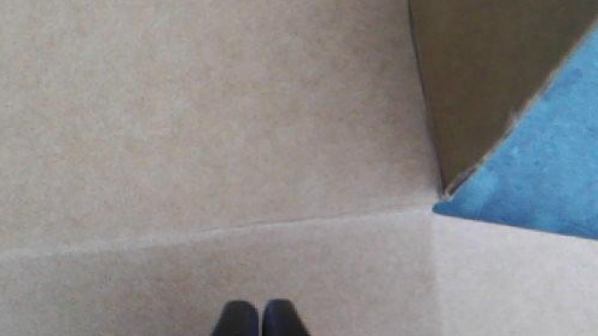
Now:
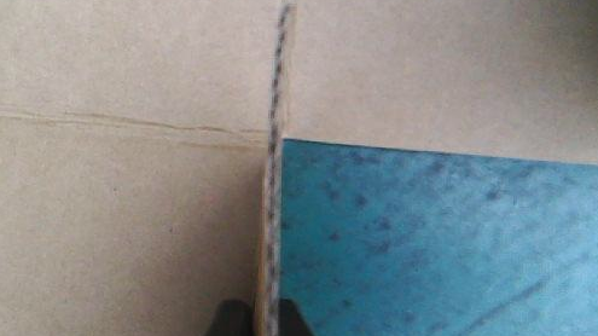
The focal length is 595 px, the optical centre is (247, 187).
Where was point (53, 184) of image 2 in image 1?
out of view
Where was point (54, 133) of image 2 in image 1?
out of view
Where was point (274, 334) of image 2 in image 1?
on the gripper
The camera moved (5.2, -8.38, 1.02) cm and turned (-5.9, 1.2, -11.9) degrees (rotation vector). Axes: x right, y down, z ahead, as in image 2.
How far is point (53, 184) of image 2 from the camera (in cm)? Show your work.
Match in image 1: out of view, so can't triangulate
Depth by eye: about 17.0 cm
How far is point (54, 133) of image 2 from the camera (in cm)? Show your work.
Match in image 1: out of view, so can't triangulate
Depth by eye: about 17.1 cm
